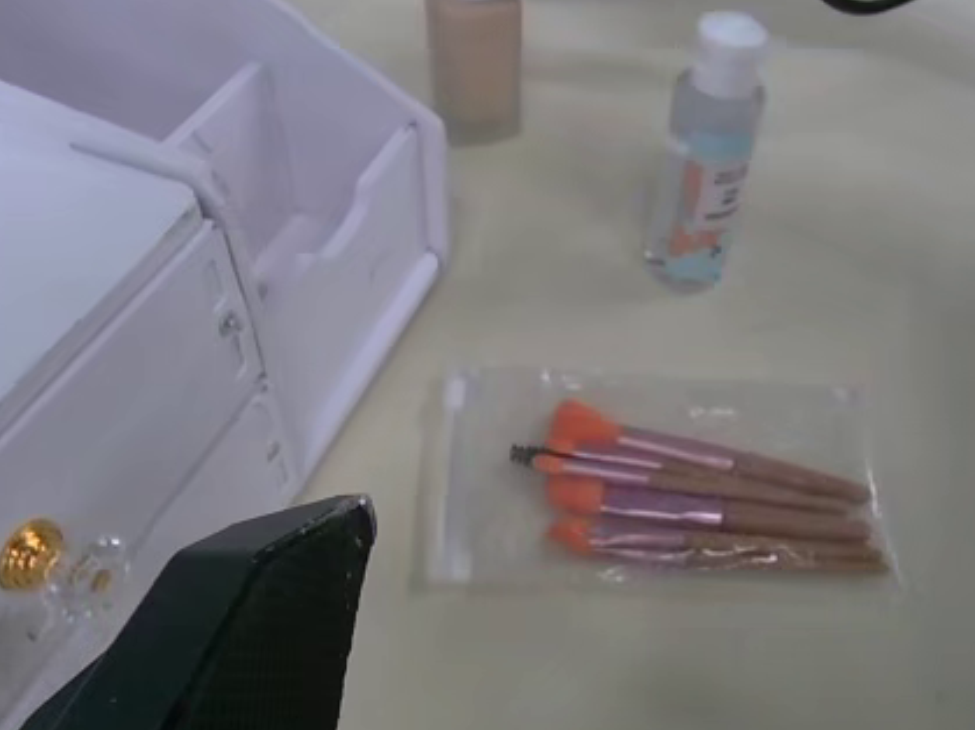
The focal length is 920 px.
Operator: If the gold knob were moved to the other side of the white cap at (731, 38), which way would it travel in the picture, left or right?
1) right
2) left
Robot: 1)
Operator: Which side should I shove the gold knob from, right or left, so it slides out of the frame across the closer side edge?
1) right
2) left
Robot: 1)
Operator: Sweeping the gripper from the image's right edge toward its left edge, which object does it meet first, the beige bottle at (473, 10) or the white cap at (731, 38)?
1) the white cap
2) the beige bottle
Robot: 1)
